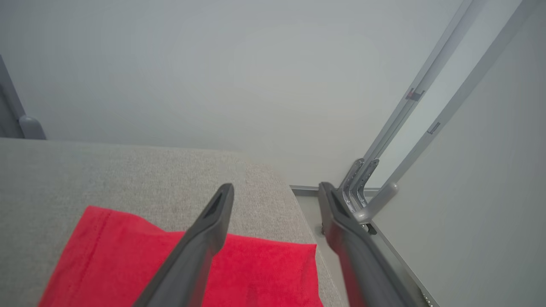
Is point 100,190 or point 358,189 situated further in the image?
point 358,189

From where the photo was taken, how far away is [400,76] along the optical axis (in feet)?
1.952

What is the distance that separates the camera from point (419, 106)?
0.640 metres

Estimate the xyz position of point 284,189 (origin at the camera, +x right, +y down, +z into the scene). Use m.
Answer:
(0.019, 0.031, 0.340)

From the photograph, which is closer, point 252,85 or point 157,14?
point 157,14

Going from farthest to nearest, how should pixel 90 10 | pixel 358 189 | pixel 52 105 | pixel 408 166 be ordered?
1. pixel 358 189
2. pixel 408 166
3. pixel 52 105
4. pixel 90 10

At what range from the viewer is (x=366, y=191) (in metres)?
0.907

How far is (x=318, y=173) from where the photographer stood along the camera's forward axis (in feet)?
2.603

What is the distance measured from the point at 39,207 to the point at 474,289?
0.775 meters

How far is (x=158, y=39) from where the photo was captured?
1.403 feet

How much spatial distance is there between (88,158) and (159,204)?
0.125 m

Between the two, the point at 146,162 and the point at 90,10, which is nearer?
the point at 146,162

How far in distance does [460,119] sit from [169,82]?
2.322ft

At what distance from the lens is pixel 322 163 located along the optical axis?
0.764 meters

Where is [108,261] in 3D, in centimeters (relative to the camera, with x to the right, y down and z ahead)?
(-10.8, 6.0, 13.6)

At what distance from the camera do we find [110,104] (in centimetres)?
48.9

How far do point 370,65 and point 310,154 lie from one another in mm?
310

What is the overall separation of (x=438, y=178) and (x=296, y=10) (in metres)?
0.544

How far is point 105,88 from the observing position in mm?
465

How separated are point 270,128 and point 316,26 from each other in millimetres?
273

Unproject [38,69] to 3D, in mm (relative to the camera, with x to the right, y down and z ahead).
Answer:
(-488, -210, 412)

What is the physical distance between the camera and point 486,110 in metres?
0.455

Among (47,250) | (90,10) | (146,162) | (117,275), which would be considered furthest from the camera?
(90,10)
